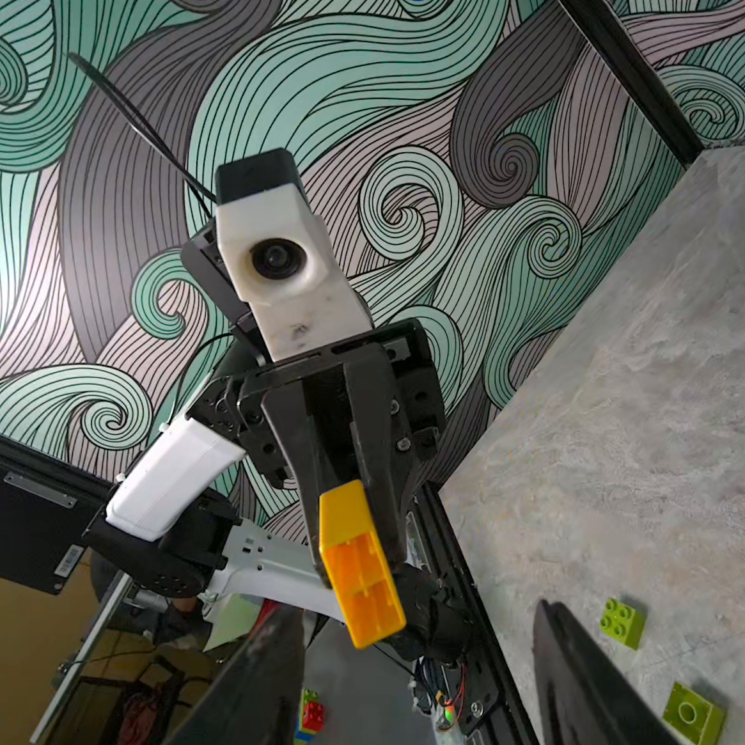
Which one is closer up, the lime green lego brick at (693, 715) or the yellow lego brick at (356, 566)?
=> yellow lego brick
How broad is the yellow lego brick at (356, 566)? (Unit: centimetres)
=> 1.7
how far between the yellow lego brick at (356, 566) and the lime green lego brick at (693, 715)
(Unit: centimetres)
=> 37.6
